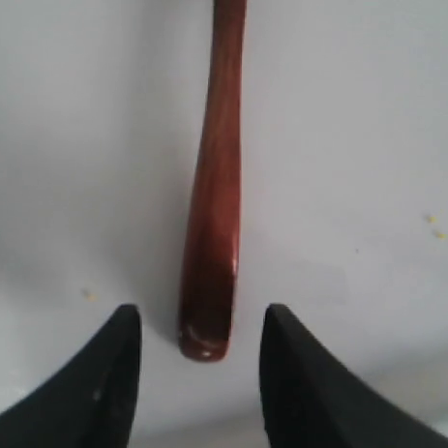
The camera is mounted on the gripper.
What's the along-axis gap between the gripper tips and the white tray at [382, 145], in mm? 33 mm
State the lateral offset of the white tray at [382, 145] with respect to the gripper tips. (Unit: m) right by 0.051 m
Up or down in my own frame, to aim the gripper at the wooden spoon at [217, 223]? up
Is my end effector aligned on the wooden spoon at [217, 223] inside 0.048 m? yes
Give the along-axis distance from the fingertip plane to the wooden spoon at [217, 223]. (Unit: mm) 11 mm
